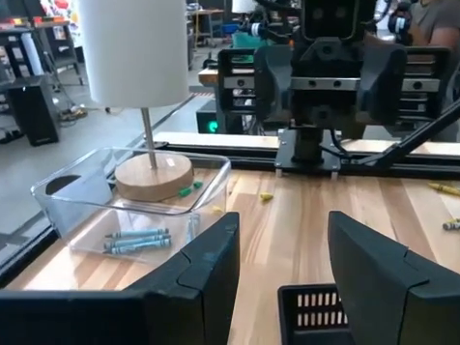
Give the distance from the end effector fingertips to the basket at <312, 316>. [cm]
=> 25.4 centimetres
As viewed from the wrist camera, by how much is the grey crayon at <152, 232> above or below the gripper's line, in cm?
=> Down by 14.9 centimetres
What's the remaining forward stroke to the grey crayon at <152, 232>, in cm?
=> 24.8 centimetres
How much left-right adjustment before the fingers are lined up with the grey crayon at <152, 232>, in cm?
=> Left by 14.5 centimetres
